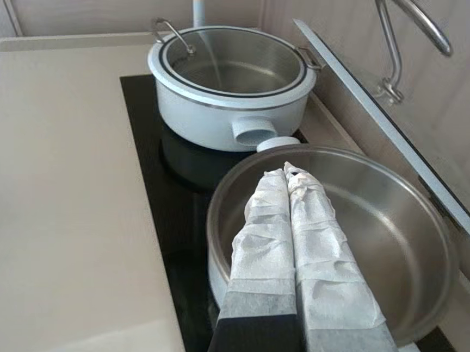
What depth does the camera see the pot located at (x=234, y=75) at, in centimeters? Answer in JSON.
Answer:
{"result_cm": 85.2}
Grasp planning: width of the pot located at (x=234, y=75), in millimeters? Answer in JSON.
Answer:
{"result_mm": 295}
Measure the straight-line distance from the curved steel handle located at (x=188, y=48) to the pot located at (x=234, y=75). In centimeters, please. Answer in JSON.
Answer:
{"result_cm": 14.5}
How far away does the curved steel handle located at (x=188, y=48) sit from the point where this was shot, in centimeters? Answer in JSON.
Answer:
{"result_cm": 74.0}
